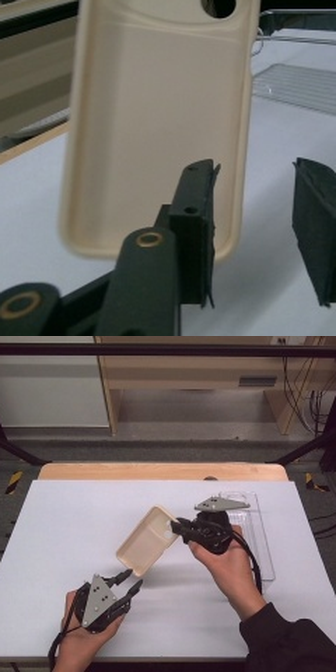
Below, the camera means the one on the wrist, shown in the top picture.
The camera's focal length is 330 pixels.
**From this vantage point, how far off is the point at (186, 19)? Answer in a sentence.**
The camera depth at the point at (186, 19) is 17.8 centimetres.

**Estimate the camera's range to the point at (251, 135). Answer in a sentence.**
In this image, the depth of the point at (251, 135) is roughly 31.5 centimetres.

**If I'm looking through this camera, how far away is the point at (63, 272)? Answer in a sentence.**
The depth of the point at (63, 272) is 24.0 centimetres.

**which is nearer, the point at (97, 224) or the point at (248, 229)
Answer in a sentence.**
Comparing the point at (97, 224) and the point at (248, 229), the smaller distance from the camera belongs to the point at (97, 224).

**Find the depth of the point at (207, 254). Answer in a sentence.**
From the lens, the point at (207, 254) is about 8.0 centimetres away.

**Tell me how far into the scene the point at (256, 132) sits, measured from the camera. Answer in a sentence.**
The distance from the camera to the point at (256, 132) is 31.8 centimetres.

